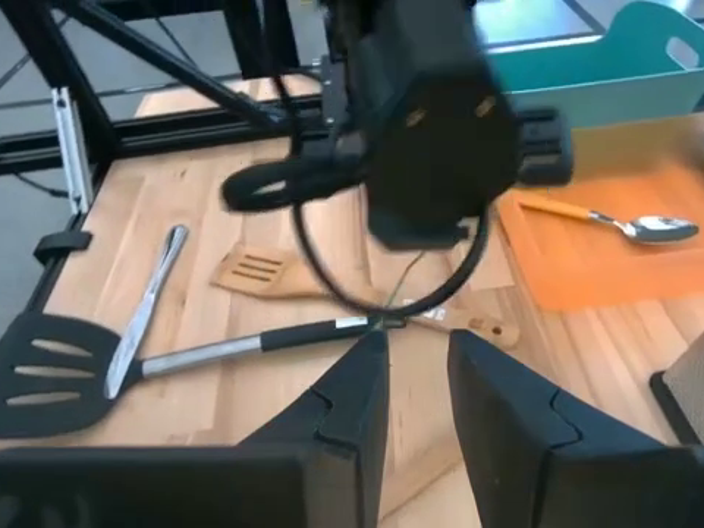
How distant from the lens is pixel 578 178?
0.52 metres

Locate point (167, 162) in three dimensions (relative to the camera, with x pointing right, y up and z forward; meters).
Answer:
(-0.247, 0.137, 0.655)

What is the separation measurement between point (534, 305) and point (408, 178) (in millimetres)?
284

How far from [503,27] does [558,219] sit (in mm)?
2823

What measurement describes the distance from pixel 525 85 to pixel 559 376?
0.41 metres

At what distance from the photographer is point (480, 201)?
0.21 meters

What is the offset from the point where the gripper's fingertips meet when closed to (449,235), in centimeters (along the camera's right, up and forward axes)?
(3.4, 3.4, 13.4)

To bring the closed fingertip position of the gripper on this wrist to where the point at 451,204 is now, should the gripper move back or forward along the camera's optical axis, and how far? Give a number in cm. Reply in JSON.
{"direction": "forward", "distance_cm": 9.9}

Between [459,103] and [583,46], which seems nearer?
[459,103]

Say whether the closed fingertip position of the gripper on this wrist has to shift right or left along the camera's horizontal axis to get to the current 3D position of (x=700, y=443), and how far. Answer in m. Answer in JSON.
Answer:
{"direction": "right", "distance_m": 0.227}

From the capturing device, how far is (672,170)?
20.36 inches

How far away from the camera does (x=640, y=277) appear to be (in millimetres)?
385

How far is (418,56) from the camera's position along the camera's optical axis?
16.0cm

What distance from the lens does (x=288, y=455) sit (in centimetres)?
3.5

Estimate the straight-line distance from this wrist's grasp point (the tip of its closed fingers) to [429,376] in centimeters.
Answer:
29.6

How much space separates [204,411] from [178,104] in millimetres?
532

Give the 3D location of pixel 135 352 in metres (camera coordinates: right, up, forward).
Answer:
(-0.193, -0.080, 0.437)

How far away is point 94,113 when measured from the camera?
24.61 inches

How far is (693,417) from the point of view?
32.0 cm

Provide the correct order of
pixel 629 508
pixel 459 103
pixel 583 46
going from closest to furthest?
1. pixel 629 508
2. pixel 459 103
3. pixel 583 46

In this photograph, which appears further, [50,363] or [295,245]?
[295,245]

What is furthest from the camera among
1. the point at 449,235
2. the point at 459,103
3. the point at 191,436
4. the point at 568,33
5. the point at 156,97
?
the point at 568,33

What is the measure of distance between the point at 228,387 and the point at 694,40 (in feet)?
1.98

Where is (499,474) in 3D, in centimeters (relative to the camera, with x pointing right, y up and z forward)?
(2.5, -3.5, 7.8)

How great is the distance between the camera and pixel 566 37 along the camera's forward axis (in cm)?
265.8

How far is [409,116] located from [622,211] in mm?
415

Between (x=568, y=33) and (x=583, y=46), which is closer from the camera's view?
(x=583, y=46)
